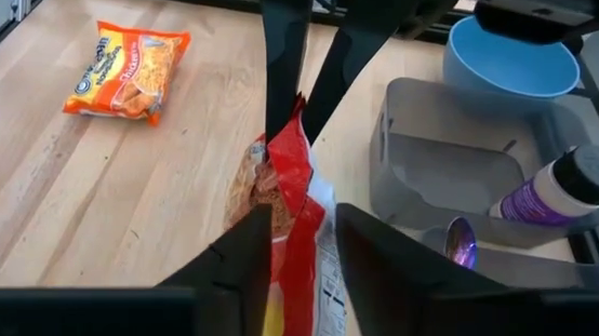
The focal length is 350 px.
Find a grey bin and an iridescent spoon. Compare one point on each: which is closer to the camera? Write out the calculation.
Grey bin: pixel (457, 150), depth ≈ 41.5 cm
Iridescent spoon: pixel (460, 241), depth ≈ 27.6 cm
Comparison: 27.6 < 41.5
Answer: iridescent spoon
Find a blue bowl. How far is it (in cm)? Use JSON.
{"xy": [496, 66], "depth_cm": 46.5}
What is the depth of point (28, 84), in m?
0.43
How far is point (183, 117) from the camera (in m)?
0.42
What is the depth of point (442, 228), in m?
0.34
